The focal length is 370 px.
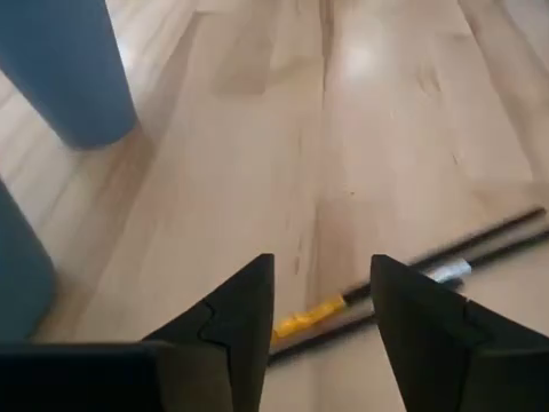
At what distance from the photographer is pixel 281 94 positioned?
29.0 centimetres

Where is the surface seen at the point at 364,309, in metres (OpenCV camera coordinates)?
(0.043, 0.049, 0.174)

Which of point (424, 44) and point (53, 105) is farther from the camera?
point (424, 44)

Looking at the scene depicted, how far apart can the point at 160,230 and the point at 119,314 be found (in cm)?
5.1

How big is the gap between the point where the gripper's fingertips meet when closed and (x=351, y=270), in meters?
0.084

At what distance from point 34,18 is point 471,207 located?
25.6cm

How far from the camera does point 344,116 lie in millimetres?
268

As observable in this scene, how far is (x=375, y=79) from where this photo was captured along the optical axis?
0.969 ft

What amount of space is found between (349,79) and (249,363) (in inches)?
10.57

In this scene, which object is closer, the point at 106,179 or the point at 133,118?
the point at 106,179

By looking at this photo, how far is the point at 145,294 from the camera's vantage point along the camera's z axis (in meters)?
0.188

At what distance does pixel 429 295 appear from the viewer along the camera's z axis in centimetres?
7.4

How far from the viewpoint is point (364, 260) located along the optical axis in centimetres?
19.1

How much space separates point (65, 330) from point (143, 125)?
0.503 feet

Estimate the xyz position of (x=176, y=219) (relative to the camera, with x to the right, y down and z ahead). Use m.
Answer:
(-0.056, 0.008, 0.217)

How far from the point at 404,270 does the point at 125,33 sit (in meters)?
0.383

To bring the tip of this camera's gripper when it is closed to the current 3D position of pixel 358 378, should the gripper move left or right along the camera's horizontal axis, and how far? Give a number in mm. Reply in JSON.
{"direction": "right", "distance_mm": 21}

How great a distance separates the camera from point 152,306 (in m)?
0.183

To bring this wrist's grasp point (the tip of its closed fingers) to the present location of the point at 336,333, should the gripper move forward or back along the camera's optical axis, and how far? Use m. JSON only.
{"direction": "forward", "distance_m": 0.059}

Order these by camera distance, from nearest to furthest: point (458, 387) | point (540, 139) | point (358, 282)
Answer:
1. point (458, 387)
2. point (358, 282)
3. point (540, 139)

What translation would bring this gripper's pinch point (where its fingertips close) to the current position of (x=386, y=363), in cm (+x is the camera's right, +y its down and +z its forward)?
(3.4, 4.9, 4.9)

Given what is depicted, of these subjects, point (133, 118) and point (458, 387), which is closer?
point (458, 387)

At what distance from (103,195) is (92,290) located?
0.066 meters

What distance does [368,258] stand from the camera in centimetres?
19.2

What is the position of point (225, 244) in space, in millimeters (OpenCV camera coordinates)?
(-26, 21, 204)

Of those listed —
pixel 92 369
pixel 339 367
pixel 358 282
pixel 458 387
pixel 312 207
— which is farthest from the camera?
pixel 312 207

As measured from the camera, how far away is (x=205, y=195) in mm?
228
